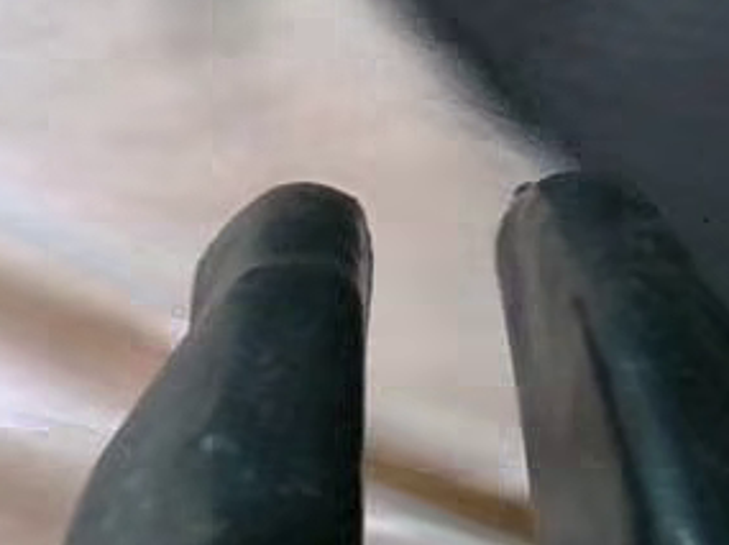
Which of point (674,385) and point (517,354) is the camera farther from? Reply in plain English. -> I think point (517,354).
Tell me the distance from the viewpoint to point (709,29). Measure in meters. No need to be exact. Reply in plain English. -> 0.22 metres, roughly.
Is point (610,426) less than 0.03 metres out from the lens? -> no
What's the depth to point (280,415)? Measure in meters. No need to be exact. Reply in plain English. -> Around 0.06 metres.
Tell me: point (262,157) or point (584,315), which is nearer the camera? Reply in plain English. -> Point (584,315) sits closer.
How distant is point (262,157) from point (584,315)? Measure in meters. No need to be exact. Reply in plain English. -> The distance is about 0.16 metres.
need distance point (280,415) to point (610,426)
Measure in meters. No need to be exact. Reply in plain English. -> I'd say 0.02 metres.
